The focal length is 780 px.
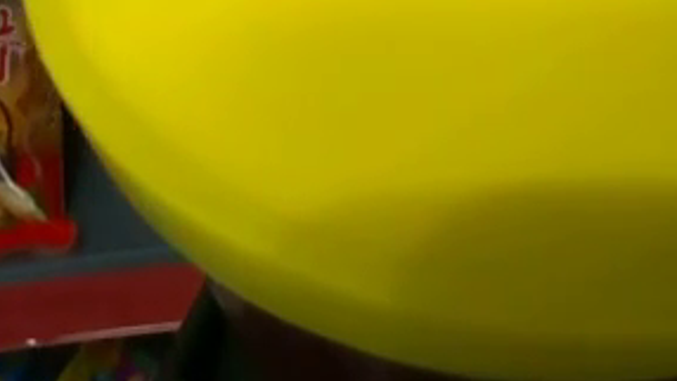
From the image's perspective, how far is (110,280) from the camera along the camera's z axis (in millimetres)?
407

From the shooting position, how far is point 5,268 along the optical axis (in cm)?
42.3

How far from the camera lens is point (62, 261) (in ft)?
1.363

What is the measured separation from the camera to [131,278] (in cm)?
40.5

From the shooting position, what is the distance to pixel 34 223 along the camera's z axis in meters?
0.426

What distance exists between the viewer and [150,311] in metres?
0.405

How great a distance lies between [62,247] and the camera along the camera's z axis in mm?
427
